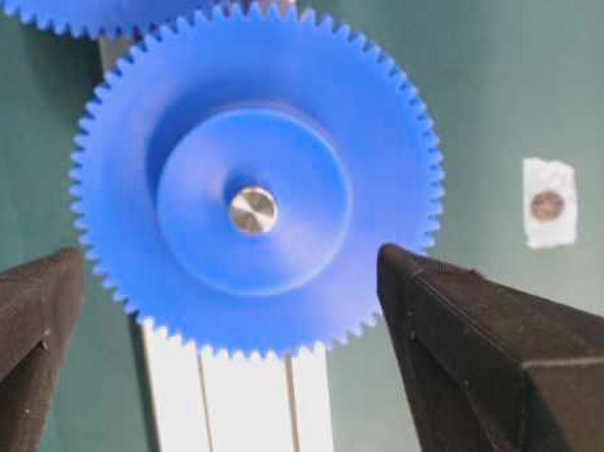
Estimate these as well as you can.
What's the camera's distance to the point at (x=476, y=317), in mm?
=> That's 115 mm.
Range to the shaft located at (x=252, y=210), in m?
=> It's 0.160 m away.
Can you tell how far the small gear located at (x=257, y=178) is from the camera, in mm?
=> Looks like 161 mm.
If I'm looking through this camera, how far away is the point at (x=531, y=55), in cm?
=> About 28.9 cm.
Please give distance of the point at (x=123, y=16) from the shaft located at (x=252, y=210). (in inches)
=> Somewhere around 3.9 in.
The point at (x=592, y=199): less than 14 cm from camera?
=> No.
